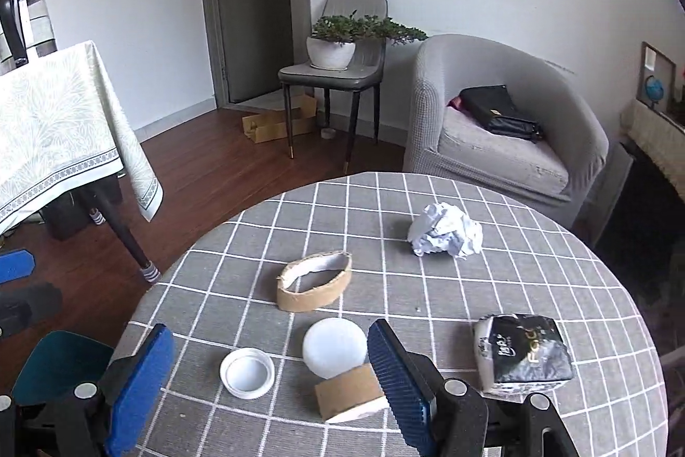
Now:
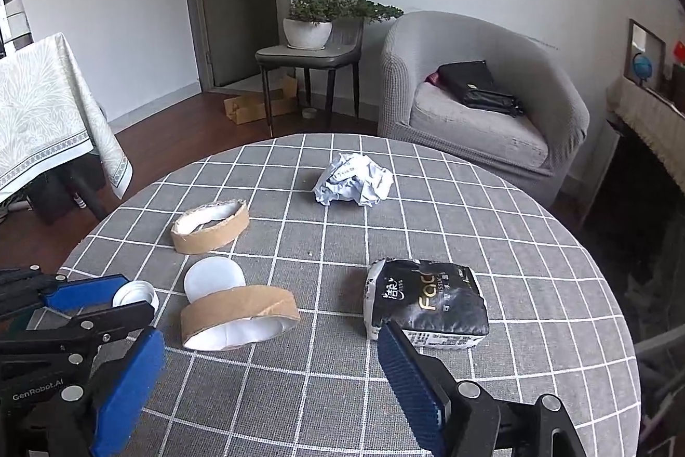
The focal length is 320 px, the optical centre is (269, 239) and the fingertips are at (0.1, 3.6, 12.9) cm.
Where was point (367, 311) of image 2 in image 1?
[487, 368]
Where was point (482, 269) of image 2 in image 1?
[555, 316]
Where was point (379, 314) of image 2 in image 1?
[499, 372]
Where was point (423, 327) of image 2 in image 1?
[530, 378]
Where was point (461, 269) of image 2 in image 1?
[548, 320]
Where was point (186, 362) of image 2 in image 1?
[319, 435]
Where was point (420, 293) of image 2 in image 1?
[527, 349]
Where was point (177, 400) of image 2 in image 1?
out of view
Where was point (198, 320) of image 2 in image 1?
[344, 397]
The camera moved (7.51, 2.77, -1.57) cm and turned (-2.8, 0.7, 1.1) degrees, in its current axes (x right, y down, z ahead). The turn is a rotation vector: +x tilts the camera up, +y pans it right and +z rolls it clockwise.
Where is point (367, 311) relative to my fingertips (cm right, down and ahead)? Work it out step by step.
In image 1: (487, 368)
Lens distortion: too large to triangulate
Depth by eye ~ 16.8 cm
Right of the camera ~ 5.4 cm
Down from the camera ~ 4.0 cm
Offset = (right, down, depth) - fingertips = (5.4, 4.0, 16.8) - (0.1, 3.6, 12.9) = (5.3, 0.4, 3.9) cm
If I closed now, would that point be between the fingertips? no
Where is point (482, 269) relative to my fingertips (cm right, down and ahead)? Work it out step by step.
In image 1: (555, 316)
Lens distortion: too large to triangulate
Depth by eye ~ 19.7 cm
Right of the camera ~ 15.7 cm
Down from the camera ~ 2.2 cm
Offset = (right, down, depth) - fingertips = (15.7, 2.2, 19.7) - (0.1, 3.6, 12.9) = (15.6, -1.4, 6.8) cm
If I closed now, would that point be between the fingertips? no
